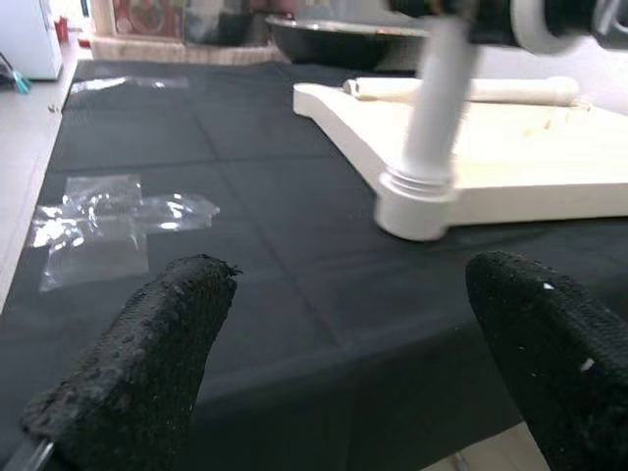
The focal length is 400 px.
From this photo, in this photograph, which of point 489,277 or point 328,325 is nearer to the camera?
point 489,277

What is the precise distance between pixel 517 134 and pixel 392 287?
335mm

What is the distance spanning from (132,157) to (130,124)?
3.74 inches

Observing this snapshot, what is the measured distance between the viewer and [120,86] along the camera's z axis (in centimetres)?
55.2

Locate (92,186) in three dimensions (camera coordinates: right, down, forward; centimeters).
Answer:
(-16.9, -3.7, 30.2)

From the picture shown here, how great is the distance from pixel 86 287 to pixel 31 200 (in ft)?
0.39

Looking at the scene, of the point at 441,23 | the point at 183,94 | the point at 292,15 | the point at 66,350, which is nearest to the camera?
the point at 66,350

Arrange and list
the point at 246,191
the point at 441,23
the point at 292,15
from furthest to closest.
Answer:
1. the point at 292,15
2. the point at 246,191
3. the point at 441,23

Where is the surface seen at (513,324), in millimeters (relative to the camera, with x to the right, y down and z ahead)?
(40, 18, 81)

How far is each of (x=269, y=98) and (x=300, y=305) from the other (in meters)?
0.43

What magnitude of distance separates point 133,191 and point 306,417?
8.41 inches

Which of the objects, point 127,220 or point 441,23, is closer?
point 441,23

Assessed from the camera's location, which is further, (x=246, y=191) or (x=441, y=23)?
(x=246, y=191)

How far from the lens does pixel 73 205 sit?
0.904ft

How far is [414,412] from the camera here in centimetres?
21.6

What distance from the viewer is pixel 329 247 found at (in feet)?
0.88

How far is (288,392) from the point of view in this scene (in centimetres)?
17.5

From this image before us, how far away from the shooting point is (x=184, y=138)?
0.41 metres

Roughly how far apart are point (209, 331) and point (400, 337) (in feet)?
0.46

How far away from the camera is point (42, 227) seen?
0.25 metres

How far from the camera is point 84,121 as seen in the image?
425 millimetres

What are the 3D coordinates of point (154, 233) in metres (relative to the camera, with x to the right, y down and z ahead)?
(-0.104, -0.002, 0.258)

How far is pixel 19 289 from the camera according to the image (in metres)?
0.20
